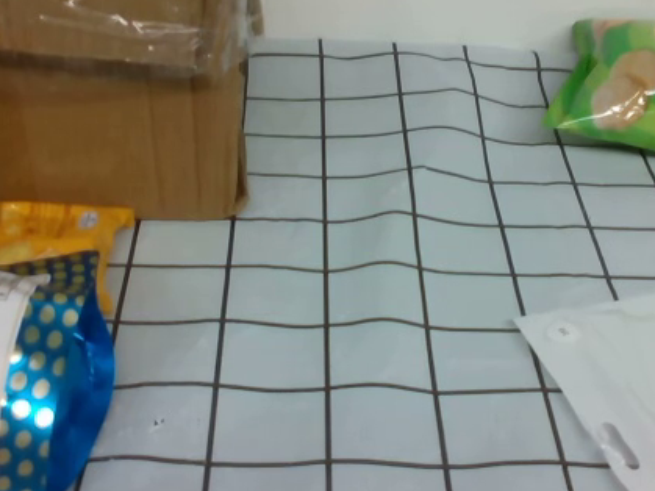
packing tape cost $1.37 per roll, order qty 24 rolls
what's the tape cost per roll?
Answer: $1.37 per roll
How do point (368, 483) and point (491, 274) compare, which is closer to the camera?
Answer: point (368, 483)
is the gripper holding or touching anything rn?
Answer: No gripper is visible in the photo, and nothing appears to be held.
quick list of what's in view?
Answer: cardboard box, orange-yellow packet, blue dotted bag, green packet, white bag, grid-patterned sheet
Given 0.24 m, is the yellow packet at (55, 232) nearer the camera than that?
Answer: nope
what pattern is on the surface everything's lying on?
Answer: dark grid lines on a pale background
